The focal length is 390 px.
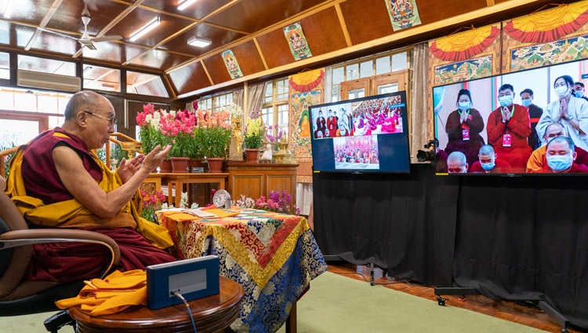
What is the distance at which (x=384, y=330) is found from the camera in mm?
2400

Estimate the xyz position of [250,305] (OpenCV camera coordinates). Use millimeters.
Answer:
(-206, 660, 1854)

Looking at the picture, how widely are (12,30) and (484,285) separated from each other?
7.85m

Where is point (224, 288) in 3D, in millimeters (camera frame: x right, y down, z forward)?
(-227, 398, 1277)

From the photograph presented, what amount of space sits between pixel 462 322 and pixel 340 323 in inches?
31.9

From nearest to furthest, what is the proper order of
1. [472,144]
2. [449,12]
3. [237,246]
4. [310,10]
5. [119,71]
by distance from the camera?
1. [237,246]
2. [472,144]
3. [449,12]
4. [310,10]
5. [119,71]

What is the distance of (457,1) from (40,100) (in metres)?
8.67

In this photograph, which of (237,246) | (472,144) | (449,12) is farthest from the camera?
(449,12)

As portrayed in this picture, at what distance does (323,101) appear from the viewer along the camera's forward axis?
5.92 meters

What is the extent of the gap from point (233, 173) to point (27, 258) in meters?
2.24

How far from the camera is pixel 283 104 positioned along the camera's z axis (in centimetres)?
689

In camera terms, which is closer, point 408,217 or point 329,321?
point 329,321

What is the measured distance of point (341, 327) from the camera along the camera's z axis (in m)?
2.43

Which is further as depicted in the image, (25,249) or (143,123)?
(143,123)

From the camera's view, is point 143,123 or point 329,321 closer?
point 329,321

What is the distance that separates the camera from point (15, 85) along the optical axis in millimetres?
7605

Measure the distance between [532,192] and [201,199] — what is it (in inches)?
108

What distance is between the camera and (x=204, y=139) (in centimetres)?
349

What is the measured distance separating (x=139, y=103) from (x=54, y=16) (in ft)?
10.8

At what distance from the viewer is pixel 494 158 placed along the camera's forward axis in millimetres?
2865

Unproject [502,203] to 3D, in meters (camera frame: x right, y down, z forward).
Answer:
(1.55, 0.27, 2.91)

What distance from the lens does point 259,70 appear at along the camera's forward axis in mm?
6938

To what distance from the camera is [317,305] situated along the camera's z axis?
2844 mm
